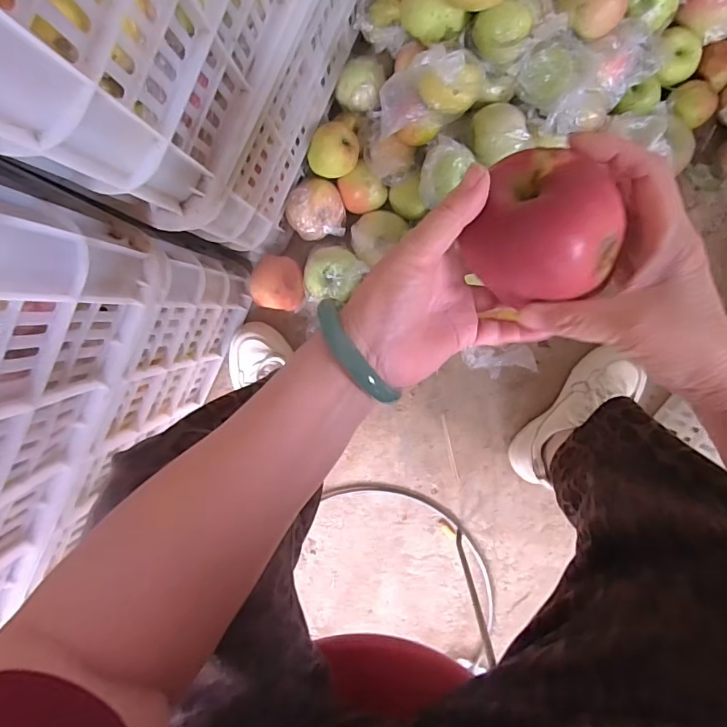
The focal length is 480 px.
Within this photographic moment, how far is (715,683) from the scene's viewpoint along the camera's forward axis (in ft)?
0.960

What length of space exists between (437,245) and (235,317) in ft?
1.727

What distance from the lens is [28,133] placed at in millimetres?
243

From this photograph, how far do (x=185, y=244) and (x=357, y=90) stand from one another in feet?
1.050

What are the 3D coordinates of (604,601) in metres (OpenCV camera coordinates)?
(0.183, 0.179, 0.376)

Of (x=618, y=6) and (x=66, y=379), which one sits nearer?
(x=66, y=379)

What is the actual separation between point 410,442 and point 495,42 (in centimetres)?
52.9

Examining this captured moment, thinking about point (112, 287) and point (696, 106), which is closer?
point (112, 287)

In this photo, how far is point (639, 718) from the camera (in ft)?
1.019

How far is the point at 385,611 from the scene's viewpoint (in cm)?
75.7

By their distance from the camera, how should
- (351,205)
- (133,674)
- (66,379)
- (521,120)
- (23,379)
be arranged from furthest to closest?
(351,205) > (521,120) > (66,379) > (23,379) > (133,674)

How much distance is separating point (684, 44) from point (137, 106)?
2.210 feet

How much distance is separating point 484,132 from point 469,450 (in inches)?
17.32

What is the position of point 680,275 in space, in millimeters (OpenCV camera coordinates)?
(158, -44, 233)

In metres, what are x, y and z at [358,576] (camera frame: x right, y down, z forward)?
(-0.006, 0.318, 0.754)

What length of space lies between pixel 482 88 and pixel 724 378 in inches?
17.91

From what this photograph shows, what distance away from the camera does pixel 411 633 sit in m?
0.758

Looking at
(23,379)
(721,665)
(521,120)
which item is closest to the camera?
(721,665)

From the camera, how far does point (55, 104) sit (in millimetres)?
240

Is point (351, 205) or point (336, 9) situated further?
point (351, 205)

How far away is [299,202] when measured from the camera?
62.5 cm

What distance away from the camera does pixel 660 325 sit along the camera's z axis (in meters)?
0.234

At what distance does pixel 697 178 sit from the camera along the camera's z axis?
646 mm
